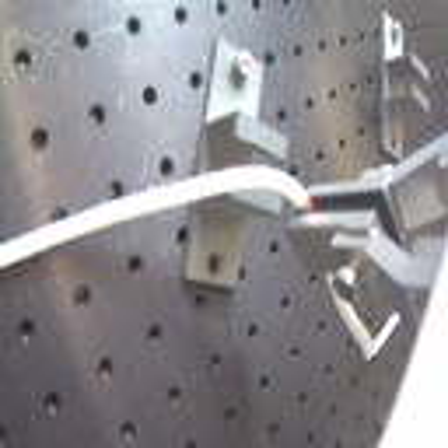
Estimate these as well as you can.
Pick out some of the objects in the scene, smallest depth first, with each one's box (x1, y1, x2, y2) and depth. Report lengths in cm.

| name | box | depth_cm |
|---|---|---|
| gray cable clip bracket | [186, 38, 287, 287] | 14.5 |
| gray cable clip bracket | [382, 14, 430, 161] | 25.2 |

